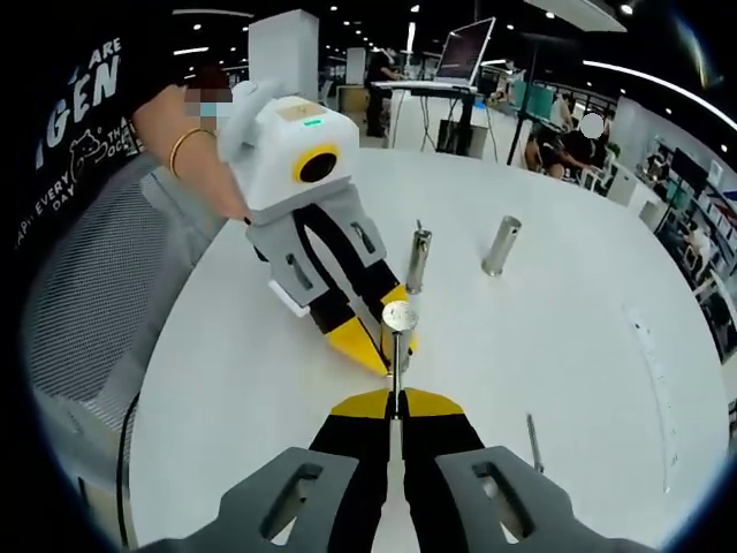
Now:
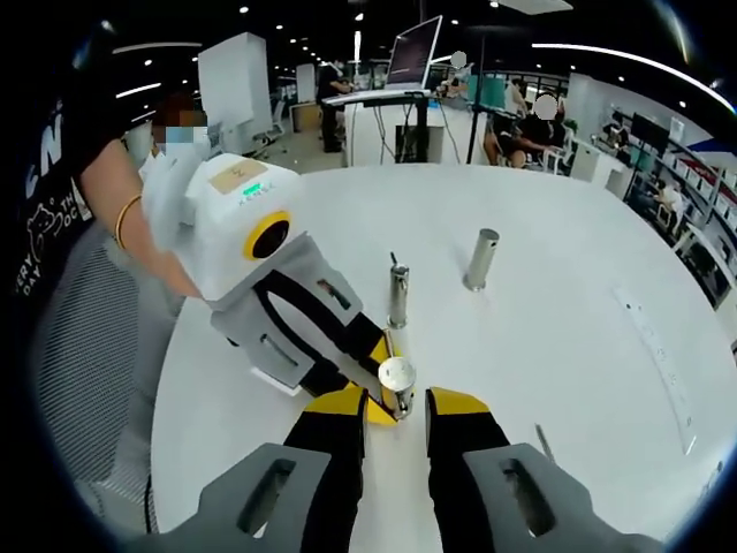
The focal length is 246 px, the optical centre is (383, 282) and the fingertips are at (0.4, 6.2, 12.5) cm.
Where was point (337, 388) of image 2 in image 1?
[344, 320]
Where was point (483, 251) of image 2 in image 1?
[504, 237]
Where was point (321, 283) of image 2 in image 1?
[354, 226]
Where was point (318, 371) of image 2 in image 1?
[330, 298]
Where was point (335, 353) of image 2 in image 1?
[350, 290]
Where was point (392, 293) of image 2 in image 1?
[412, 259]
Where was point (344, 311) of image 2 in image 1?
[368, 254]
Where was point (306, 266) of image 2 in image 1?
[344, 208]
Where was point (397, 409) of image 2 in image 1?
[393, 360]
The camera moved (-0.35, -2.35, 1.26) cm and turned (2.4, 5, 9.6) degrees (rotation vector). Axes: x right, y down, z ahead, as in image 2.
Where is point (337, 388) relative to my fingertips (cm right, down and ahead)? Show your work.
In image 1: (344, 320)
Lens distortion: too large to triangulate
Depth: about 13.2 cm
Right of the camera: about -2.6 cm
Down from the camera: about 6.2 cm
Offset = (right, down, depth) - fingertips = (-2.6, 6.2, 13.2) - (0.4, 6.2, 12.5) = (-3.0, 0.0, 0.7) cm
Between the fingers? maybe
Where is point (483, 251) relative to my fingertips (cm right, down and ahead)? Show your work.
In image 1: (504, 237)
Lens distortion: too large to triangulate
Depth: about 21.4 cm
Right of the camera: about 9.3 cm
Down from the camera: about -2.9 cm
Offset = (right, down, depth) - fingertips = (9.3, -2.9, 21.4) - (0.4, 6.2, 12.5) = (8.9, -9.1, 8.9) cm
Between the fingers? no
